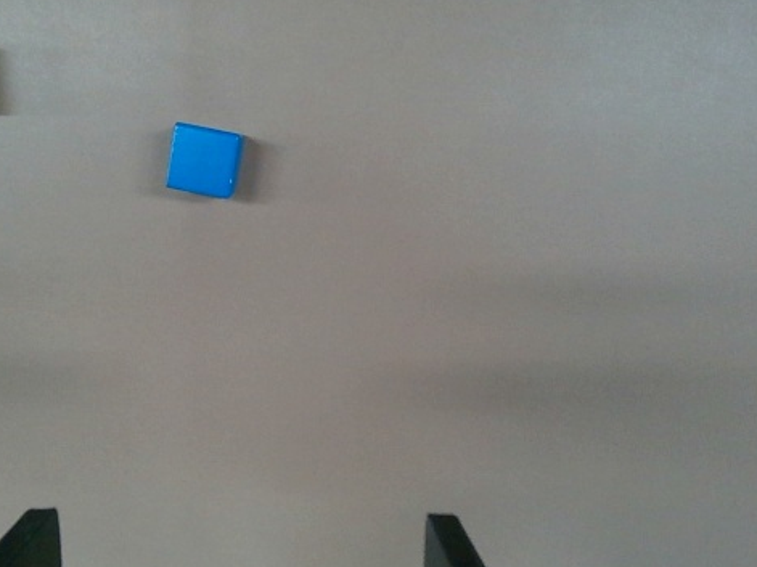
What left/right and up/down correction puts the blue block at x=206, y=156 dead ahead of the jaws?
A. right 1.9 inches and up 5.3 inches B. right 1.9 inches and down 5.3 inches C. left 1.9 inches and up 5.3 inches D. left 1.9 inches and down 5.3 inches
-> C. left 1.9 inches and up 5.3 inches
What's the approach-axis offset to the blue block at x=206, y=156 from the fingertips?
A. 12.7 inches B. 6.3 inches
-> A. 12.7 inches
